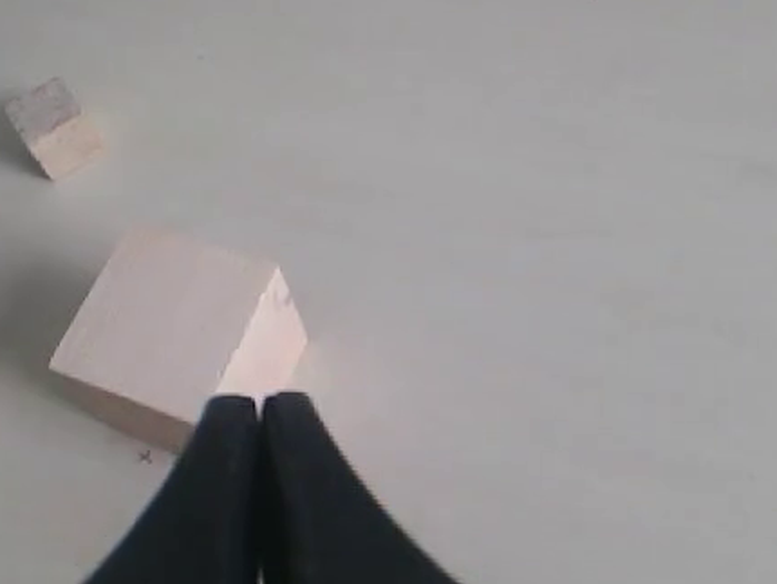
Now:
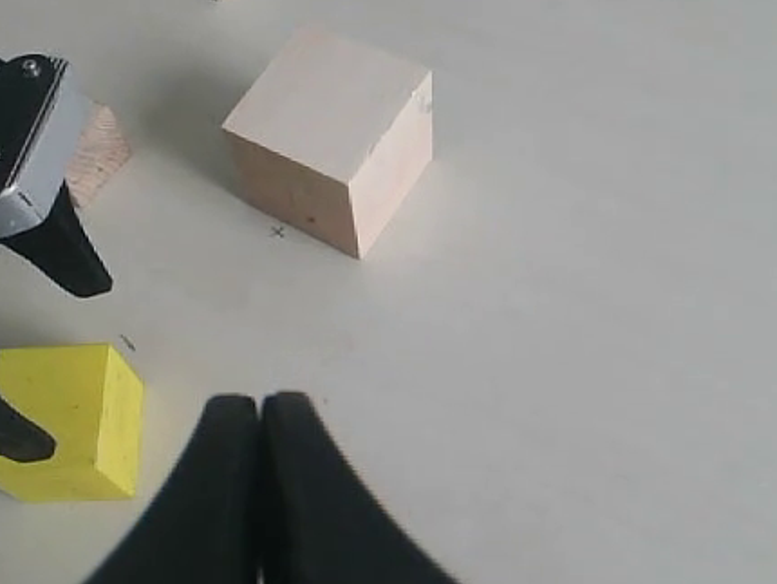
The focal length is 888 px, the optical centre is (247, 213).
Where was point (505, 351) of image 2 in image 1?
hidden
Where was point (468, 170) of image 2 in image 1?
[344, 351]
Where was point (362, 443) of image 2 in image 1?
out of view
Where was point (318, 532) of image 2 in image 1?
on the gripper
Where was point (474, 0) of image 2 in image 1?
[325, 149]
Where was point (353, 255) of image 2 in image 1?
hidden
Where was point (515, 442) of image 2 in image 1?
out of view
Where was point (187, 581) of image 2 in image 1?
on the gripper
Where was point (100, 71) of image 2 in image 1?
out of view
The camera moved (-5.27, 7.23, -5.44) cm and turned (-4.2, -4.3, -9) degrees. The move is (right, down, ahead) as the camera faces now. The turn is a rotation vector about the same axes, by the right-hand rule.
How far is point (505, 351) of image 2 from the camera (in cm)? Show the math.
Match in image 1: hidden, so can't triangulate
Depth ≈ 45.6 cm
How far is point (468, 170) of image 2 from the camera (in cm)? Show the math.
Match in image 1: (344, 351)
Lens distortion: small
Corrected for the turn = (344, 351) rotated by (4.2, 4.3, 9) degrees = (393, 305)
Disparity in y = 305 − 170 = 135 px
Pixels from centre = 305 − 213 = 92 px
Depth = (focal length × move down − pixels from centre × move ahead) ÷ disparity = (888 × 7.23 − 92 × (-5.44)) ÷ 135 = (6420.24 − (-500.48)) ÷ 135 = 6920.72 ÷ 135 = 51.3 cm
